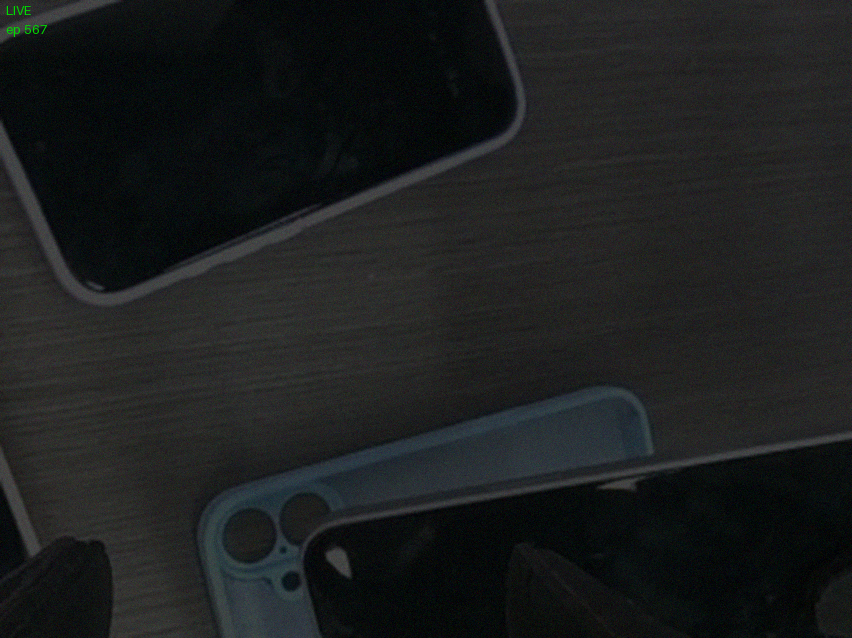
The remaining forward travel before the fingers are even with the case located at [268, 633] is 0.062 meters.
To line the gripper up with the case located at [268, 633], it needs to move 0.014 meters to the left.
